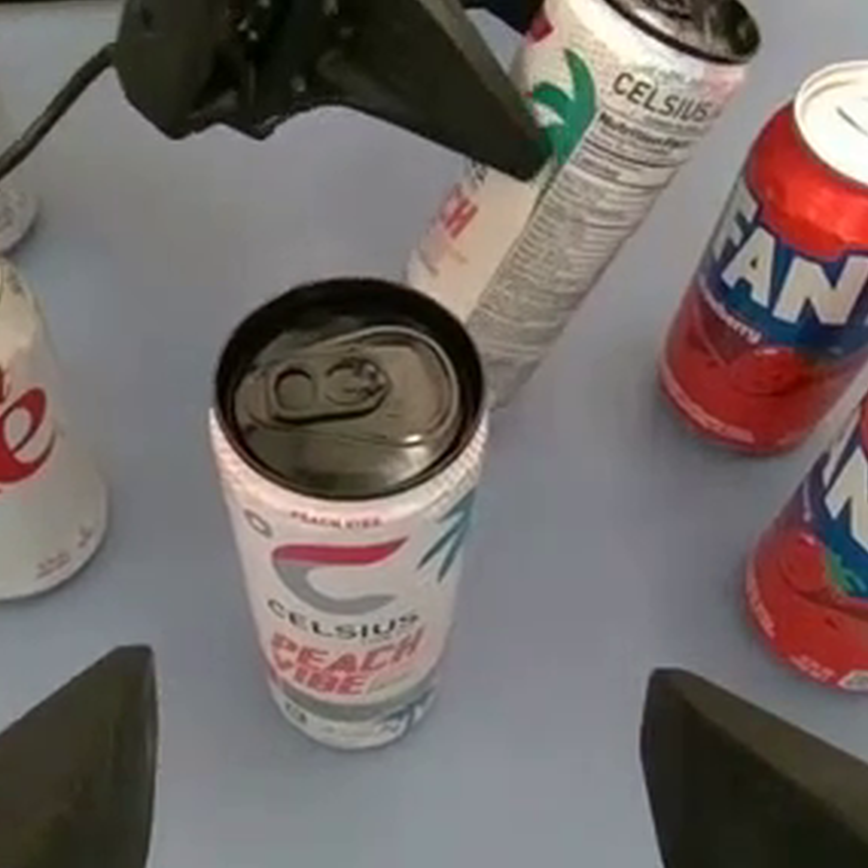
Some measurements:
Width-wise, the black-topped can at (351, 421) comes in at 49 mm.
